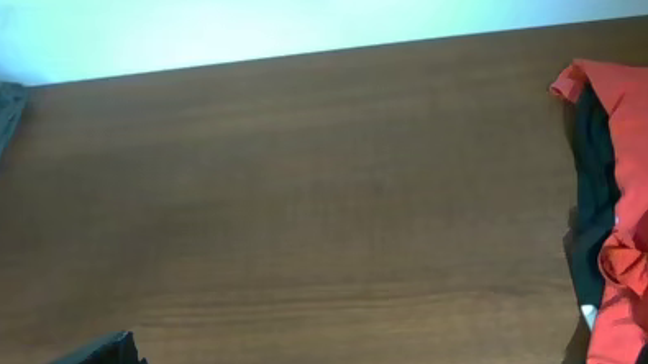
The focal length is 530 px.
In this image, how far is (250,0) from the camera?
0.750 metres

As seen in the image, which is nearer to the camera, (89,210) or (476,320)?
(476,320)

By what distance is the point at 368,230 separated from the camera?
630 mm

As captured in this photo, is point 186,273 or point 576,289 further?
point 186,273

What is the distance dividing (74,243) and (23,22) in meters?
0.332

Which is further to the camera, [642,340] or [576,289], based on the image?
[576,289]

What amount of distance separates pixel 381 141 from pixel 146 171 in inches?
12.49

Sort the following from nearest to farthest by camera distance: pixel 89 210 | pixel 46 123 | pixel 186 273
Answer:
pixel 186 273, pixel 89 210, pixel 46 123

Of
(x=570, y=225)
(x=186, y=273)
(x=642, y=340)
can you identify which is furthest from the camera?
(x=186, y=273)

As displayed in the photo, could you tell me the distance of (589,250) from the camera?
553 millimetres

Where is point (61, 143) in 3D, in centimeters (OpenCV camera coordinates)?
(-37.1, -5.6, 80.1)

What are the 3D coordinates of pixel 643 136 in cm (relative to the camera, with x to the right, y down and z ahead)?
(37.3, -5.2, 58.0)

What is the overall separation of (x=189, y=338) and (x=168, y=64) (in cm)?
44.3

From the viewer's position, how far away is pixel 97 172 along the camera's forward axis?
0.758 metres

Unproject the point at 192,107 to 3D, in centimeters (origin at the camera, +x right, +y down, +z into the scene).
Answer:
(-18.8, -11.0, 79.9)

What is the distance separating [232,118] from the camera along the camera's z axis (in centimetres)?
77.3

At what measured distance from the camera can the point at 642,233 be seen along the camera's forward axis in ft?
1.768

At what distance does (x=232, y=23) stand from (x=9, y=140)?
36.6 centimetres

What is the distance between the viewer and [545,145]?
65.2 cm

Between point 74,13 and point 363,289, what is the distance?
55.4cm

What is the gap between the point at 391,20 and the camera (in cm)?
77.4

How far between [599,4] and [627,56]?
0.308ft

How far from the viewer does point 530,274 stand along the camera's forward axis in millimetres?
561
